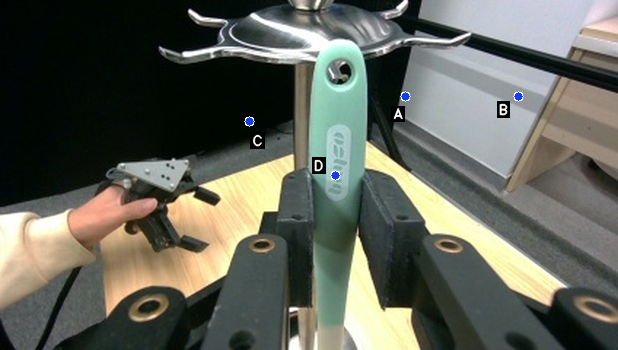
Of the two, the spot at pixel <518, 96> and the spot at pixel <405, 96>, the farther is the spot at pixel <405, 96>.
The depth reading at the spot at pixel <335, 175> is 0.10 metres.
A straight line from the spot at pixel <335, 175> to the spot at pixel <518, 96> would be 1.57 metres long.
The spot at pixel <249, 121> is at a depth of 1.76 metres.
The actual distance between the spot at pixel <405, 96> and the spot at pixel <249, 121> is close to 0.93 metres.
